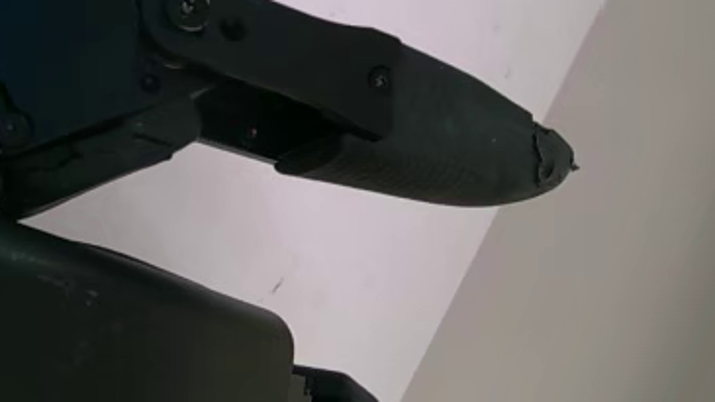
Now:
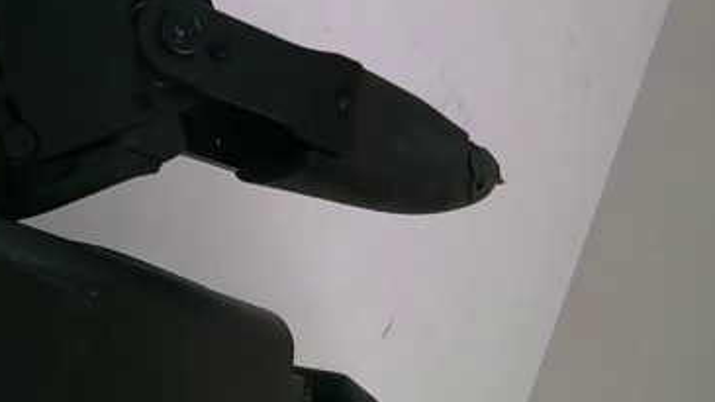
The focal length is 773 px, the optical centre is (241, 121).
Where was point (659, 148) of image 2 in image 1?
[572, 147]
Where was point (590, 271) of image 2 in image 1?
[491, 258]
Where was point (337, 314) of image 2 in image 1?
[225, 273]
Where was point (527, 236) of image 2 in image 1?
[430, 218]
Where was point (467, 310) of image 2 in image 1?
[360, 283]
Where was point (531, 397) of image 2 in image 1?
[420, 370]
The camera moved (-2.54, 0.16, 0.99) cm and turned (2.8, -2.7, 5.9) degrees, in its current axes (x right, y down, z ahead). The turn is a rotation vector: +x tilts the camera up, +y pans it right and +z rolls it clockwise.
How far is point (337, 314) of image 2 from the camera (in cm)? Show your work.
Match in image 1: (225, 273)
Lens distortion: small
With the camera's turn undone = (225, 273) rotated by (-2.8, 2.7, -5.9) degrees = (279, 312)
Parallax in x = 279 - 337 = -58 px
Pixels from centre = 279 - 241 = 38 px
Depth = (focal length * move right - pixels from centre * move ahead) / parallax = (773 * (-2.54) - 38 * 0.99) / (-58) = (-1963.42 - 37.62) / (-58) = -2001.04 / (-58) = 34.5 cm
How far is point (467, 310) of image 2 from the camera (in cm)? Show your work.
Match in image 1: (360, 283)
Lens distortion: small
With the camera's turn undone = (360, 283) rotated by (-2.8, 2.7, -5.9) degrees = (417, 309)
Parallax in x = 417 - 467 = -50 px
Pixels from centre = 417 - 241 = 176 px
Depth = (focal length * move right - pixels from centre * move ahead) / parallax = (773 * (-2.54) - 176 * 0.99) / (-50) = (-1963.42 - 174.24) / (-50) = -2137.66 / (-50) = 42.8 cm
